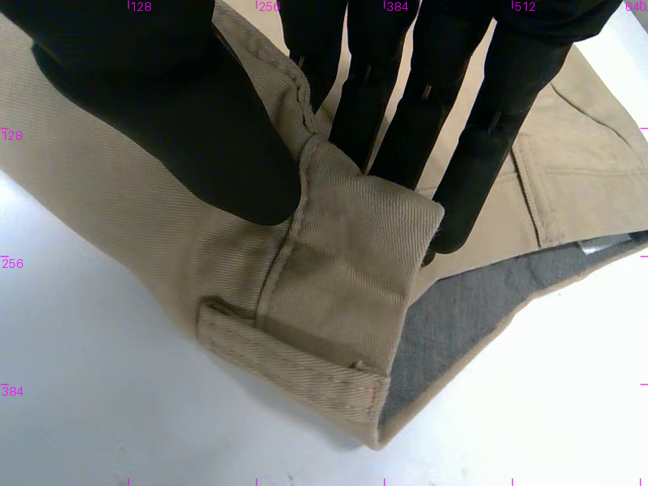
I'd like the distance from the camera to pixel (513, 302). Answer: 19.1 cm
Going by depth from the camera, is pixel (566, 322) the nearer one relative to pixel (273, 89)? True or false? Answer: false
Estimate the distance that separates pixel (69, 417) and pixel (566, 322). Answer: 21.9 cm
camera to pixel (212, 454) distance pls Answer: 12.0 cm
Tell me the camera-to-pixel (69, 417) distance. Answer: 11.5 cm
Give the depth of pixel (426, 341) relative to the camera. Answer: 16.5 cm
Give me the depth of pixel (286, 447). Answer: 12.9 cm
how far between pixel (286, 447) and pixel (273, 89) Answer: 11.5 cm
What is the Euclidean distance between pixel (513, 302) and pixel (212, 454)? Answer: 14.9 cm
